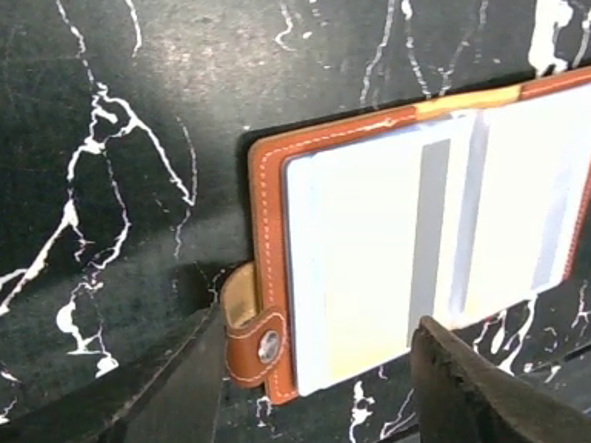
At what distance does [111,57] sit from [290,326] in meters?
0.102

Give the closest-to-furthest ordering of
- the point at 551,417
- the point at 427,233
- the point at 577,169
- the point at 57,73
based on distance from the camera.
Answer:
the point at 551,417 < the point at 57,73 < the point at 427,233 < the point at 577,169

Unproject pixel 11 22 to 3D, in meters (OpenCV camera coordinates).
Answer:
(-0.060, -0.042, 0.131)

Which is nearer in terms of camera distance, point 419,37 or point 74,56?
point 74,56

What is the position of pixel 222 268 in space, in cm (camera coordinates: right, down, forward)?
(-2.2, 1.5, 18.7)

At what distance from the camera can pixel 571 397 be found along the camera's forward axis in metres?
0.360

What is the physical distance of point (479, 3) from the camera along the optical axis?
0.613 feet

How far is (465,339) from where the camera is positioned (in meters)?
0.270

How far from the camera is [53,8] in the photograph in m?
0.134

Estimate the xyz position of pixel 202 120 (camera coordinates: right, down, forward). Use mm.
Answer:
(-24, -26, 162)

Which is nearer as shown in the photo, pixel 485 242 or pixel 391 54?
pixel 391 54

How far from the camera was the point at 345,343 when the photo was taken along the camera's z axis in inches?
8.43

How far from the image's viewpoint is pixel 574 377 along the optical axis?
34.7 centimetres

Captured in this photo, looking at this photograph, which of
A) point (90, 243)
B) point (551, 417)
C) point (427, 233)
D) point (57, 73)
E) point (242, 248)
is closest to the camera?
point (551, 417)

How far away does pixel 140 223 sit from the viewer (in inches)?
6.57

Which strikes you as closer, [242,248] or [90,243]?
[90,243]

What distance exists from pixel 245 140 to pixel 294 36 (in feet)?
0.102

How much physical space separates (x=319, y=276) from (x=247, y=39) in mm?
76

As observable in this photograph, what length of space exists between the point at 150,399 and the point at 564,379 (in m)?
0.314

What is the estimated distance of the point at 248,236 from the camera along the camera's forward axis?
18.6 cm

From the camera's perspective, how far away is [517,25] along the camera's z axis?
198mm

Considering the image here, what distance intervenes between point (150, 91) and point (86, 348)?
77 mm
